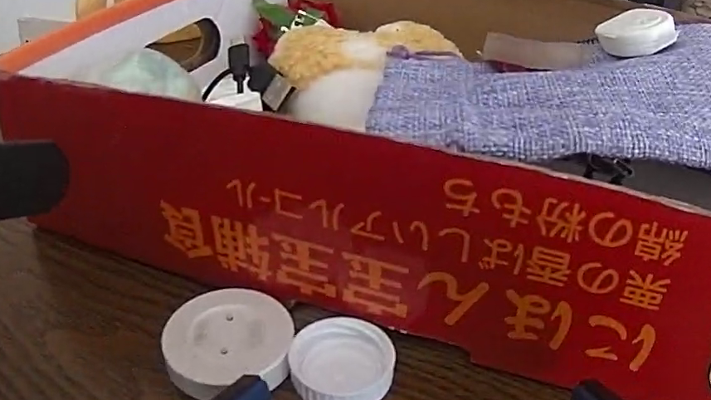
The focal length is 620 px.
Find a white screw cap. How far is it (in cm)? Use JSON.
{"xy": [342, 363], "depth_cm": 17.0}
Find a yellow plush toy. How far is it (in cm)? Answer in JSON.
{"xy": [340, 51], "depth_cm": 23.9}
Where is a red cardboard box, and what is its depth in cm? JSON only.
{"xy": [423, 242], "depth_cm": 15.9}
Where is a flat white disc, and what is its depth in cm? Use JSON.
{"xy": [228, 346], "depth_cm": 17.2}
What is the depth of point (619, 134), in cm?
15.2
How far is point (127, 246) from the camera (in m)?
0.204
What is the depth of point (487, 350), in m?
0.176
